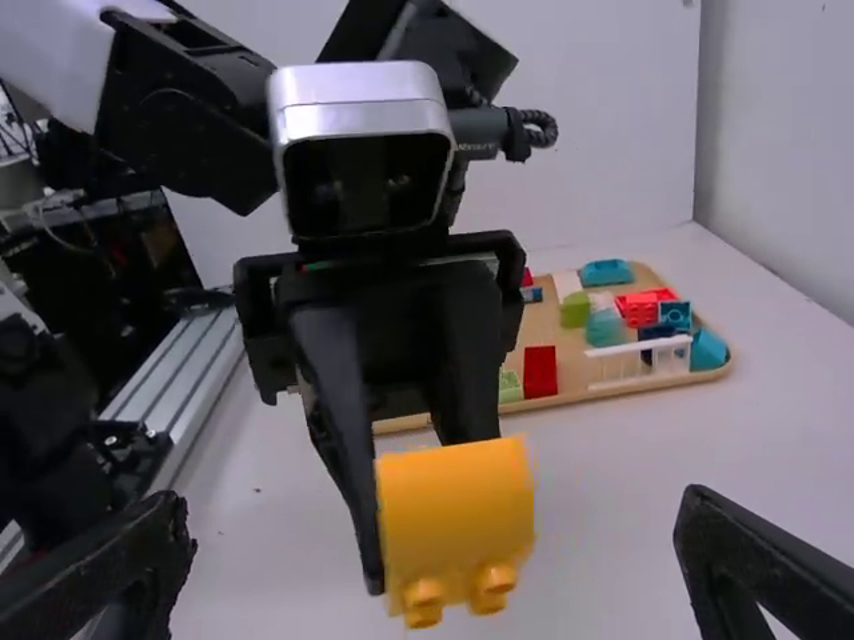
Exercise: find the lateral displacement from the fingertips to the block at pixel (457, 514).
5 mm to the right
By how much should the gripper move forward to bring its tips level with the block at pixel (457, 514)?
8 mm
